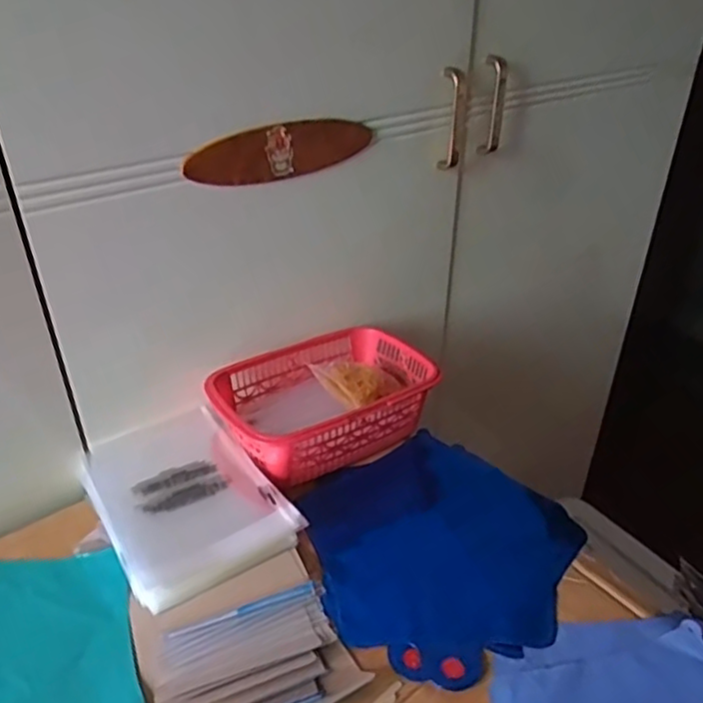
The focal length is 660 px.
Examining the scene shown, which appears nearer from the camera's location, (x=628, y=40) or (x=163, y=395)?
(x=163, y=395)

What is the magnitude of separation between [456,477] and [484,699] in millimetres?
243

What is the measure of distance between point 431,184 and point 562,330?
2.231ft

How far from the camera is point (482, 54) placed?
0.709 metres

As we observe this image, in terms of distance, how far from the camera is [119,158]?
0.730 m

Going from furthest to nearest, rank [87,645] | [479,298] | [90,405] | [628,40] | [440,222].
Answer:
1. [479,298]
2. [628,40]
3. [440,222]
4. [90,405]
5. [87,645]

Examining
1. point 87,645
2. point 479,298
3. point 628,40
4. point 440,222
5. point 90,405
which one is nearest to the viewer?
point 87,645

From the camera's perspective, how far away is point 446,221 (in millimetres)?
798

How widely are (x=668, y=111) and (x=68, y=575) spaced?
1.024 metres

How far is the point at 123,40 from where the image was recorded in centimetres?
67.2

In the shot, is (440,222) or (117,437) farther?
(440,222)

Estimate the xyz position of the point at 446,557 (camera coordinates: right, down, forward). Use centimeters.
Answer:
(8.4, 18.1, 57.5)

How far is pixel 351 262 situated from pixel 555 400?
0.788 meters

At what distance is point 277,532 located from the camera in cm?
54.4

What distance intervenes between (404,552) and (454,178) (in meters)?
0.428

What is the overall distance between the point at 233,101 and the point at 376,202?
0.620ft

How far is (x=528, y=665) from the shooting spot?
1.535 feet

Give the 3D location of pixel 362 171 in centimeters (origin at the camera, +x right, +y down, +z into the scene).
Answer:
(1.3, -19.9, 72.4)

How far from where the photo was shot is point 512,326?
137.8cm

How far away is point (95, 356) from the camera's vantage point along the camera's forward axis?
644 mm

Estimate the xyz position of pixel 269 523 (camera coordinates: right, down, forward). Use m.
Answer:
(-0.069, 0.144, 0.549)

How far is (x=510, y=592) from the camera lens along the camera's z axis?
53.3cm

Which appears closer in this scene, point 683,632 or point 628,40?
point 683,632
